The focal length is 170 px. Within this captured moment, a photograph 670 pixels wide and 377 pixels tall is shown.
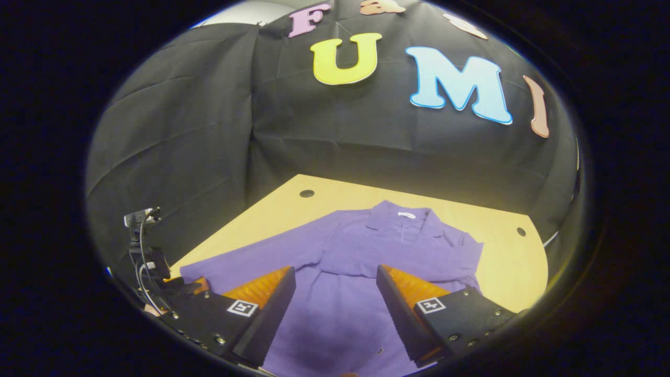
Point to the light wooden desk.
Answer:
(502, 262)

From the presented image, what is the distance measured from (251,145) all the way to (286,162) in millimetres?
293

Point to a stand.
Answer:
(141, 217)

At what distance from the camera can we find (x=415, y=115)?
445 millimetres

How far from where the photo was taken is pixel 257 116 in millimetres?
744

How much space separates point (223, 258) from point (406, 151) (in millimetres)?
636

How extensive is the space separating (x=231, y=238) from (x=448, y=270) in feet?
1.740

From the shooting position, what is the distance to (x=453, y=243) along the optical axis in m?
0.319

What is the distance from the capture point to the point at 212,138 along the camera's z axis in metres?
0.649

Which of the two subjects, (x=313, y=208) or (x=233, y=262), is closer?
(x=233, y=262)

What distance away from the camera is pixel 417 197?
553 millimetres

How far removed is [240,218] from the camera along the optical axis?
472mm

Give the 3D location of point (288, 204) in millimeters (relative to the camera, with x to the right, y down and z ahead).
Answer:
(-156, 44, 540)

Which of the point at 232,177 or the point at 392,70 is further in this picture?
the point at 232,177

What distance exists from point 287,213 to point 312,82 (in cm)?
58.0

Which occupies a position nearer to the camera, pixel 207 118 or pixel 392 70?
pixel 392 70

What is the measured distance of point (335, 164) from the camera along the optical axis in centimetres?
67.0

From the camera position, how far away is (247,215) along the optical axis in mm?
485

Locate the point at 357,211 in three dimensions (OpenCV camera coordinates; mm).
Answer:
(62, 63, 483)
